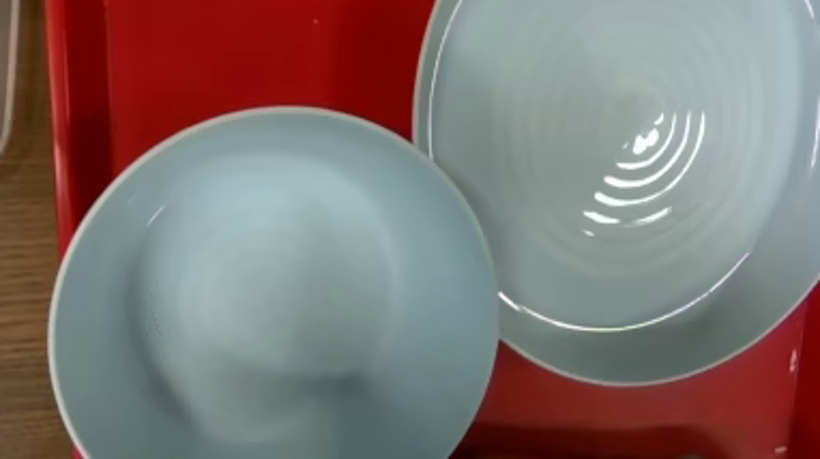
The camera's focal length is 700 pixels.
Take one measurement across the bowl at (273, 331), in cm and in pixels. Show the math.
Physical size ≈ 11.7 cm
Opposite edges: (50, 327), (496, 327)
Size in pixels = 496 − 50 = 446 px
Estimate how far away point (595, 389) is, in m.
0.265
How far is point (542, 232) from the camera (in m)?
0.246
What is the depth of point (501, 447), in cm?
25.9
